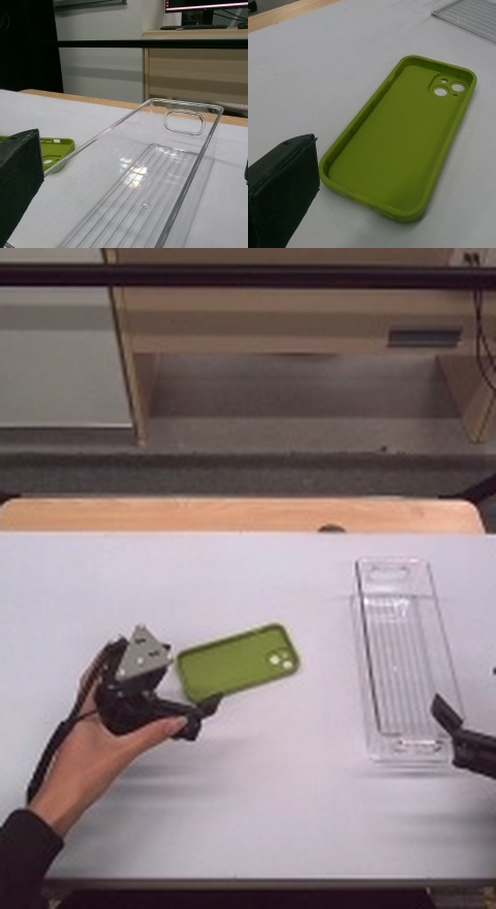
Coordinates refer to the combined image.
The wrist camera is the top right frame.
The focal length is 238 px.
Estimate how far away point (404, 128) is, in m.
0.193
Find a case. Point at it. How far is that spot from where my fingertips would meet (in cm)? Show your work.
Where the fingertips would meet: pixel (421, 144), depth ≈ 11.4 cm
Case: pixel (399, 140), depth ≈ 18.5 cm
Forward = object depth − fingertip depth = 18.5 − 11.4 = 7.1 cm
Right of the fingertips ≈ -1.1 cm
Down from the fingertips ≈ 0.1 cm
Total distance = √(forward² + right² + down²) = √(7.1² + (-1.1)² + 0.1²) = 7.2 cm
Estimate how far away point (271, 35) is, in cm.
28.8
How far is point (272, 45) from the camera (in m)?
0.274
